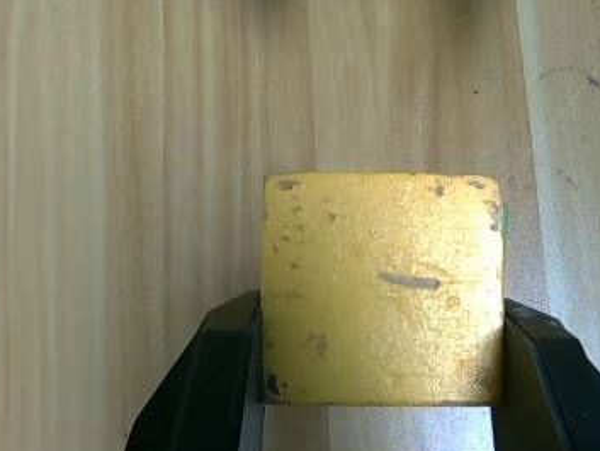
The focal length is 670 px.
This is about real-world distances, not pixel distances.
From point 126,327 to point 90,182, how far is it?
0.057 meters

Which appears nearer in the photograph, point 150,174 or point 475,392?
point 475,392

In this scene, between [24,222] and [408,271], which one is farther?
[24,222]

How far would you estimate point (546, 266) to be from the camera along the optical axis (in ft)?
0.763

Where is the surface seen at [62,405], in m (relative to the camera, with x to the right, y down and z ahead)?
(-0.085, 0.065, 0.239)

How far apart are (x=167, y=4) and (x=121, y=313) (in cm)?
12.4

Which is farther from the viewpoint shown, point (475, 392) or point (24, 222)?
point (24, 222)

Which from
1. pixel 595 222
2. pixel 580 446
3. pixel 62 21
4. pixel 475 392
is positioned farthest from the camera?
pixel 62 21

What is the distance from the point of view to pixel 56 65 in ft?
0.901

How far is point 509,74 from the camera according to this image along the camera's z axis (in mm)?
253

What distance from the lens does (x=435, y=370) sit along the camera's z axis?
108mm

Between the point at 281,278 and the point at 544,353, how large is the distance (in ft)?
0.142

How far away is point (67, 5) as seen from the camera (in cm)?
28.1

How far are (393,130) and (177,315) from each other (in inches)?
4.11

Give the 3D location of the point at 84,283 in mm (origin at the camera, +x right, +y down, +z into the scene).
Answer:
(-79, 22, 250)

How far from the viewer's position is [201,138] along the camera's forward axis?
0.853 ft

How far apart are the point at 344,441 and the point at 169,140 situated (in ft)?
0.424

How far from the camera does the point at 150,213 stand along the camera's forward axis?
10.01 inches

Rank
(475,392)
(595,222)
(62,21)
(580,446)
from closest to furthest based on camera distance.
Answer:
(580,446) → (475,392) → (595,222) → (62,21)

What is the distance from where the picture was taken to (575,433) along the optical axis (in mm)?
78

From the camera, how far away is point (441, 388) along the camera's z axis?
0.107 m

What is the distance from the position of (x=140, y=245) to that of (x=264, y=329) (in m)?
0.150

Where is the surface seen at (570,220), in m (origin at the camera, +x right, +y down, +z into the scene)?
(0.096, -0.002, 0.236)
